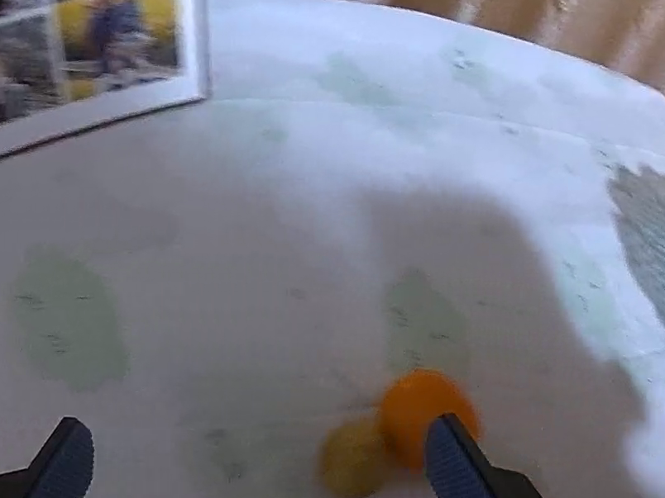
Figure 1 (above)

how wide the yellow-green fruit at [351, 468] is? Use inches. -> 1.0 in
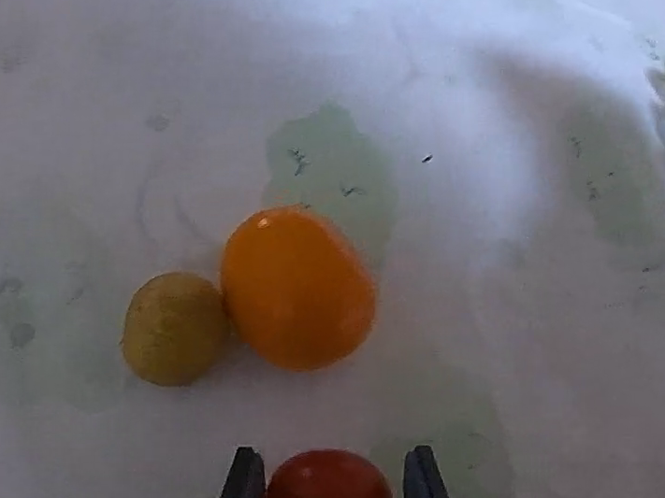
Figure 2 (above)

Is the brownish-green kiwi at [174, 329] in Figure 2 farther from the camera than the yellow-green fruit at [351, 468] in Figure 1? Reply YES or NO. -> NO
